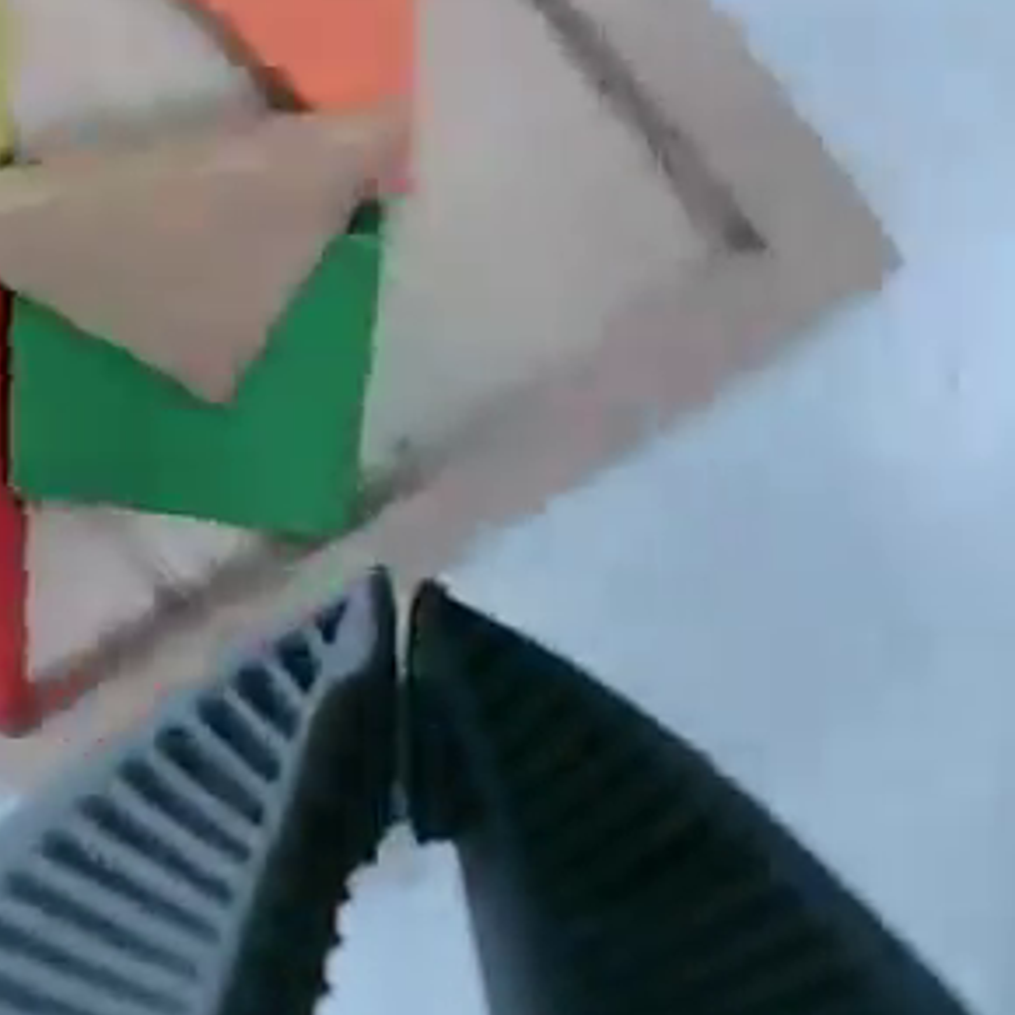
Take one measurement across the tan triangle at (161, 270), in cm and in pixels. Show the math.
Actual size ≈ 2.4 cm
Endpoints: (144, 127), (174, 377)
Size in pixels = √((174 - 144)² + (377 - 127)²) = 252 px
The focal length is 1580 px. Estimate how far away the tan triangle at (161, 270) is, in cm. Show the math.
Distance = focal length · actual size / size in pixels = 1580 · 2.4 / 252 = 15.0 cm
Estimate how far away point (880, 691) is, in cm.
18.4
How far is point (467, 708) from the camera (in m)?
0.112
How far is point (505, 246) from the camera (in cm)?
15.7
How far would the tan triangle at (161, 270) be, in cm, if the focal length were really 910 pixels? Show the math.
Distance = focal length · actual size / size in pixels = 910 · 2.4 / 252 = 8.7 cm
